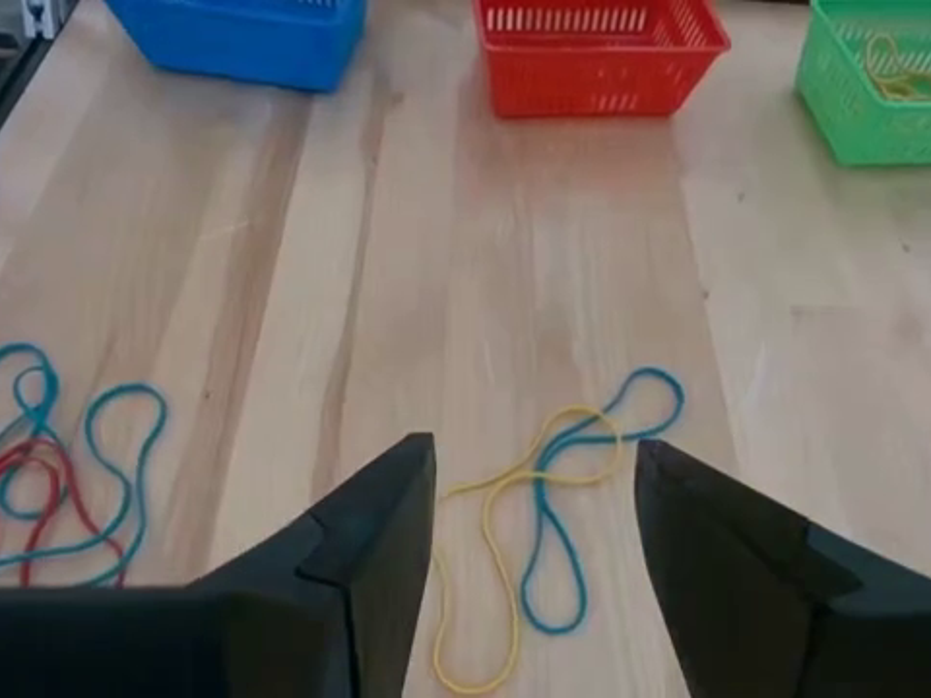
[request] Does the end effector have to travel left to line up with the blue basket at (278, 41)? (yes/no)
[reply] Yes.
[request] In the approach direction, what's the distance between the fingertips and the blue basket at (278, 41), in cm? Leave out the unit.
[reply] 32.6
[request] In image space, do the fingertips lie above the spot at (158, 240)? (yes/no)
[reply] No.
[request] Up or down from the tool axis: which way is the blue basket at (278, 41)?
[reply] up
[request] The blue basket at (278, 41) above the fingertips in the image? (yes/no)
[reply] Yes.
